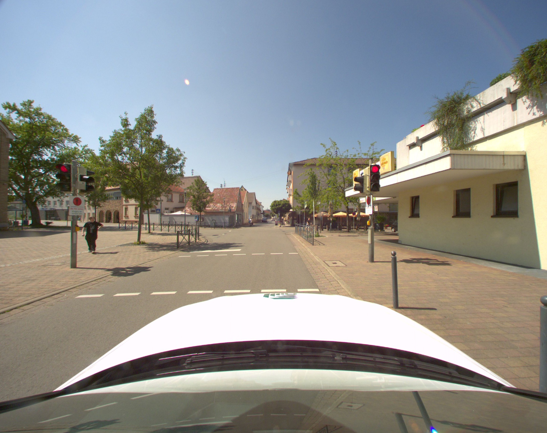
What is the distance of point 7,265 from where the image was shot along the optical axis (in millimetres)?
6627

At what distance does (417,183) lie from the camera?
8.17 meters

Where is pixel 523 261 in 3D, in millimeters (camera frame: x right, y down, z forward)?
(6714, 1242, 5588)

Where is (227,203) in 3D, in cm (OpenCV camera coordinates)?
(-952, -228, 3936)

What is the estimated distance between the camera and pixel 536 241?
531 centimetres

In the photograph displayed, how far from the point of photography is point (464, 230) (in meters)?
7.26

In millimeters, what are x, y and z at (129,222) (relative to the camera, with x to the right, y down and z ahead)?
(-30003, 1460, 41660)

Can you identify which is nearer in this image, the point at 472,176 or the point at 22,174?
the point at 472,176

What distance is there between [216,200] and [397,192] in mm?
34714

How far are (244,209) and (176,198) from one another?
1558cm

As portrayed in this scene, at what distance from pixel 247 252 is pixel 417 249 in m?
7.18

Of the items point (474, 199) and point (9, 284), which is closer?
point (9, 284)

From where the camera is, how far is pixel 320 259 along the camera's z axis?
7201mm

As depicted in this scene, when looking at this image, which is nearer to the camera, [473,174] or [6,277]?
[6,277]

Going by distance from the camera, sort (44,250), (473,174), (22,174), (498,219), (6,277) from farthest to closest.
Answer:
(22,174)
(44,250)
(473,174)
(498,219)
(6,277)

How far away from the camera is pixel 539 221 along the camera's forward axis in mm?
5252

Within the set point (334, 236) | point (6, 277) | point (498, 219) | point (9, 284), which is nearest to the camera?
point (9, 284)

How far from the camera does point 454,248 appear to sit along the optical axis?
762 centimetres

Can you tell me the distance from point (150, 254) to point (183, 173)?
657 centimetres

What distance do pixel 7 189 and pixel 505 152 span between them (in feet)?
125

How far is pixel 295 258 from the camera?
7.30m

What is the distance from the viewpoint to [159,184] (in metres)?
12.1

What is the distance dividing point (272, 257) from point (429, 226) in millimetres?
6897
